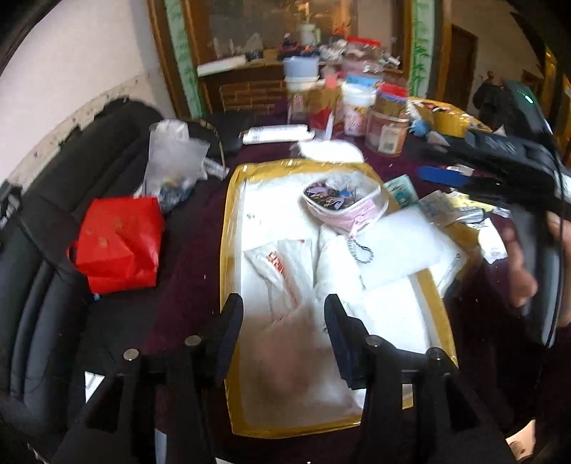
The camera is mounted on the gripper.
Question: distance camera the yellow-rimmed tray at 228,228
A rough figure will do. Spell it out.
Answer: Twenty-one centimetres.

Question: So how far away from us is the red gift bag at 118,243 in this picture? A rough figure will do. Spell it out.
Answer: Forty-eight centimetres.

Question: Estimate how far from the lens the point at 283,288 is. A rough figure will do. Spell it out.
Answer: Nineteen centimetres.

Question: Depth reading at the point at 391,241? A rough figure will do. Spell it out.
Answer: Eighteen centimetres.

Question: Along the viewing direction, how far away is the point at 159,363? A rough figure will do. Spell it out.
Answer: Seven centimetres.

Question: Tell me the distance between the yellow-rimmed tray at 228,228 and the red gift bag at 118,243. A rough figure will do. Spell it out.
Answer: Forty-eight centimetres.

